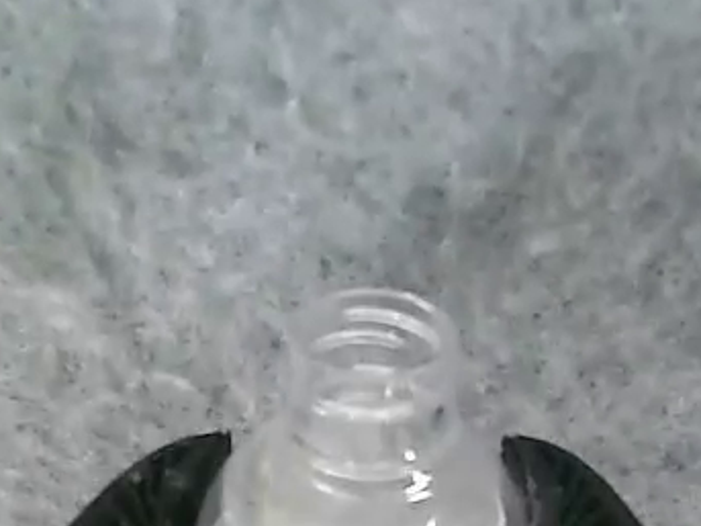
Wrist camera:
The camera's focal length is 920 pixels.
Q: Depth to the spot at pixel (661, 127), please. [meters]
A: About 0.125 m.
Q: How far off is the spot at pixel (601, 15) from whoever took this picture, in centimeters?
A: About 12.1 cm.
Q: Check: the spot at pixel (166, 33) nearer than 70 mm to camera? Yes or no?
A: No.
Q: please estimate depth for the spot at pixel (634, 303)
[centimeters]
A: About 13.7 cm.
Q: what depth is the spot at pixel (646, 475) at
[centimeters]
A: About 14.9 cm.
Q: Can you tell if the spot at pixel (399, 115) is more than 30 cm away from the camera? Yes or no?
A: No.
